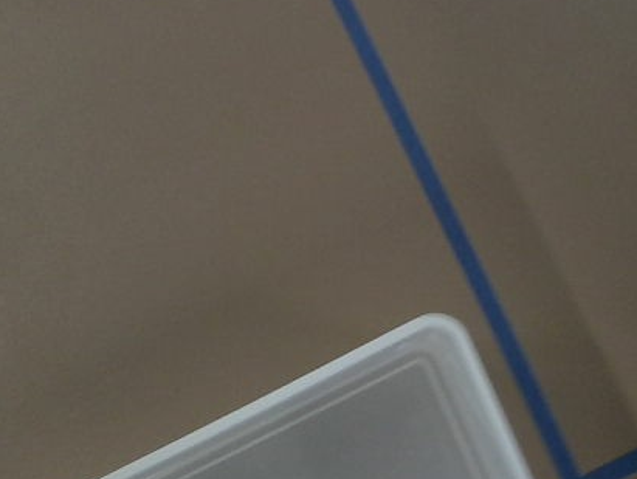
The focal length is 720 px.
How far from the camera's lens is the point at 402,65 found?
401 millimetres

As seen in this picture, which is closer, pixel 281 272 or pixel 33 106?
pixel 281 272

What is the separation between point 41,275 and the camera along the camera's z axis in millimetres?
407

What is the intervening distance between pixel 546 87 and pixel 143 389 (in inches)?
10.71

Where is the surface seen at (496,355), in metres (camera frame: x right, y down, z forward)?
(0.093, 0.061, 0.369)

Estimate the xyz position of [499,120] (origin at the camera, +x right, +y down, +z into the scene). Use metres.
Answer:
(0.099, -0.065, 0.390)

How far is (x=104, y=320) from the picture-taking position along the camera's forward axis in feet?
1.305

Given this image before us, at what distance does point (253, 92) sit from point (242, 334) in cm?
13.5

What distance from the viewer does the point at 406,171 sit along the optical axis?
0.391 m

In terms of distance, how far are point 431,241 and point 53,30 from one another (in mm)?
250

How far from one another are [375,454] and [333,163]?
0.514 ft

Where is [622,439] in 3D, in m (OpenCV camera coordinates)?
(0.154, 0.102, 0.355)

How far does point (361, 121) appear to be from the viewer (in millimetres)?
399

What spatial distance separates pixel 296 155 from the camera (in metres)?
0.400

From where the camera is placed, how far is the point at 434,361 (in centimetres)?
37.1

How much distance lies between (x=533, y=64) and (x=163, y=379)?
0.865 ft

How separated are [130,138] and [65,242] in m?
0.068

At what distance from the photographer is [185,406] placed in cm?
38.5

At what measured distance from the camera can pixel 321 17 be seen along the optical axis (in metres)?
0.411
